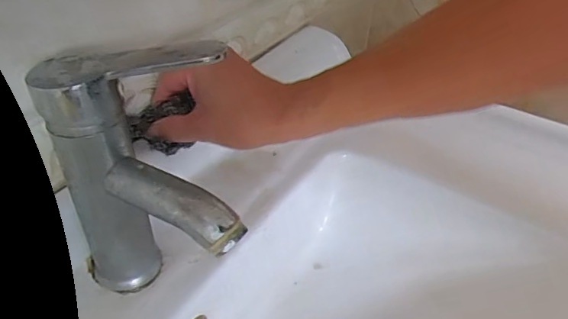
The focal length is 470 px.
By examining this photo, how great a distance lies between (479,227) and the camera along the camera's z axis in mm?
470

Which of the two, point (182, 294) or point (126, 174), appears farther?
point (182, 294)

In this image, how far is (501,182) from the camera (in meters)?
0.482

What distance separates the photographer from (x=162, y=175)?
28.7 centimetres

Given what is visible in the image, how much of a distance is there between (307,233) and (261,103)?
0.678 ft

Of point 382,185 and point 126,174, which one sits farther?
point 382,185

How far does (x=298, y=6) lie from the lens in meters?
0.597

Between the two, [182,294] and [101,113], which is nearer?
[101,113]

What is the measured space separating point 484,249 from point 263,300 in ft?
0.751

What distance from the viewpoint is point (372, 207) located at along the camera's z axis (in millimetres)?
506

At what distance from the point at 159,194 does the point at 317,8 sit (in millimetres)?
440

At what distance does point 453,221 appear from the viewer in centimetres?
48.0

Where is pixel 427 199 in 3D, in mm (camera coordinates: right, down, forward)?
(151, 42, 491)

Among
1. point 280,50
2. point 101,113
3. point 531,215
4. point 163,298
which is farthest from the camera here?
point 280,50

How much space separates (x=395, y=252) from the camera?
1.619 feet

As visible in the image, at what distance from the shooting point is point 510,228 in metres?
0.460

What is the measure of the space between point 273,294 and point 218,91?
23.8cm

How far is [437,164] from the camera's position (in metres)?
0.497

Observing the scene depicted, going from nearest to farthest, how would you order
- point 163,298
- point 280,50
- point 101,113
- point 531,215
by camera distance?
1. point 101,113
2. point 163,298
3. point 531,215
4. point 280,50

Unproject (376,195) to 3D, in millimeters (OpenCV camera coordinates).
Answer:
(100, 39, 506)

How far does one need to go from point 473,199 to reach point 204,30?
1.041ft

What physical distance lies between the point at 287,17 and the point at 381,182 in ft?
0.798

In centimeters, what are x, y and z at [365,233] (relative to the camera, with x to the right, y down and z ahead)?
(8.8, 8.0, 50.5)
